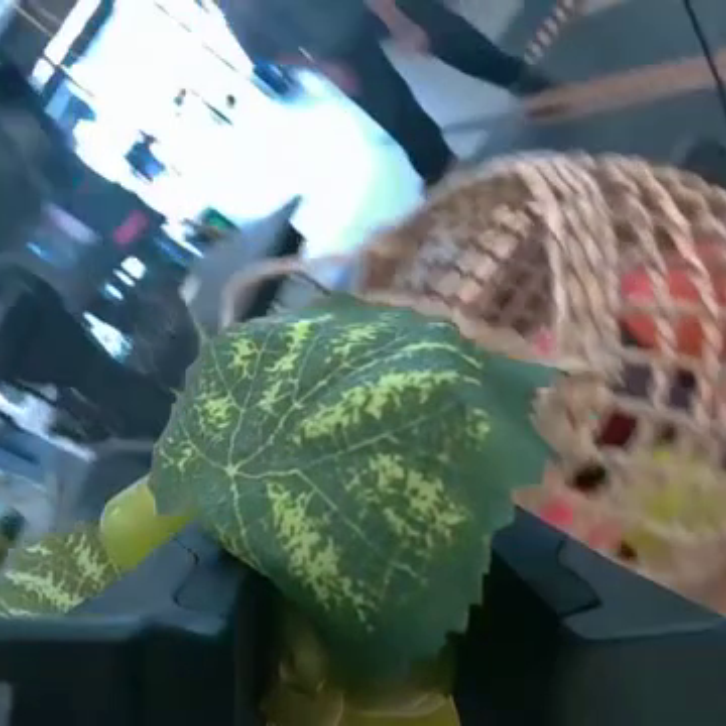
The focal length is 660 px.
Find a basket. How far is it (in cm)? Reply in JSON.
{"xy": [595, 263], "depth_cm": 30.3}
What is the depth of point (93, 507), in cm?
116.4
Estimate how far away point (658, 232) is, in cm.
31.8
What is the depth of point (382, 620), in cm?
6.9
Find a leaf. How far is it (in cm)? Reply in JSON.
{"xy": [349, 446], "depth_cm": 7.2}
